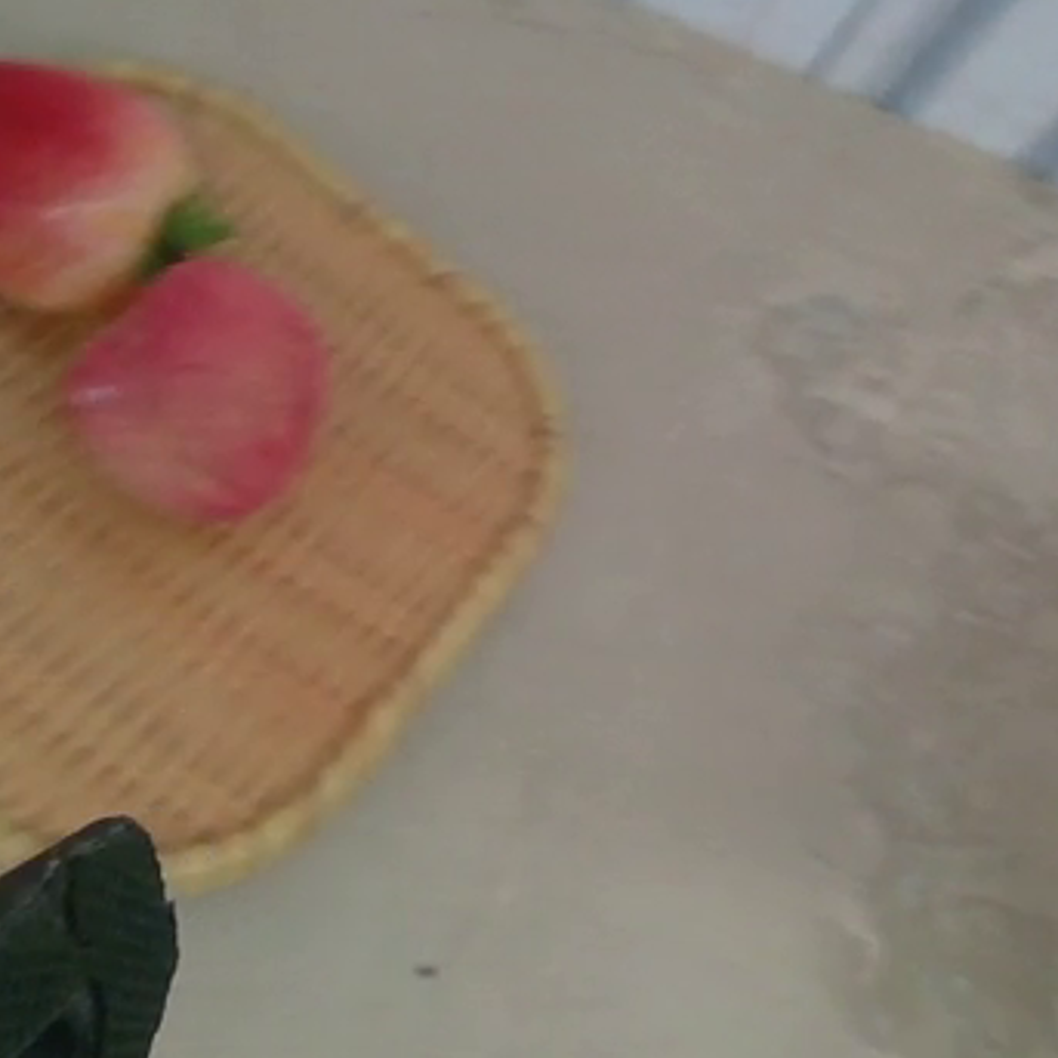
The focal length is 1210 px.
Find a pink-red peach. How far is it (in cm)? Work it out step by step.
Position in the image: (195, 384)
Endpoints: (118, 485), (297, 306)
Apparent span = √((297 − 118)² + (485 − 306)²) = 253 px
Actual span ≈ 6.1 cm
Distance from the camera = focal length × actual span ÷ apparent span = 1210 × 6.1 ÷ 253 = 29.2 cm
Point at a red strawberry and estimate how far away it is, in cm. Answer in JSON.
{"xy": [16, 177], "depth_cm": 28.1}
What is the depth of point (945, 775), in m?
0.39
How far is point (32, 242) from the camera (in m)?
0.29
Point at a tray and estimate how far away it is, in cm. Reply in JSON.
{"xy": [186, 683], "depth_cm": 29.0}
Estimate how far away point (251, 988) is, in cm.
27.9
